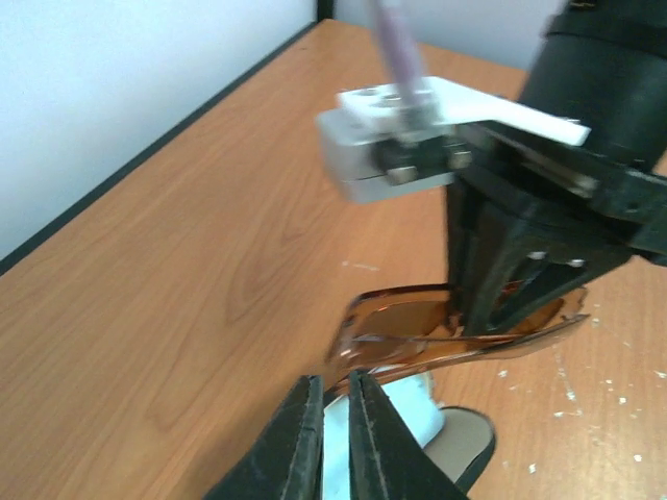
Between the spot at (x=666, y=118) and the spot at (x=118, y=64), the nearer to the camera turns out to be the spot at (x=666, y=118).
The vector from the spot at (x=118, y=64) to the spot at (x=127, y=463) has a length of 380 millimetres.
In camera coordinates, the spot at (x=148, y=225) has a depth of 396 millimetres.
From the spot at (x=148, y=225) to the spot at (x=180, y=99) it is 215 millimetres.
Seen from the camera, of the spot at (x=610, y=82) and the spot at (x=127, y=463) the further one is the spot at (x=127, y=463).
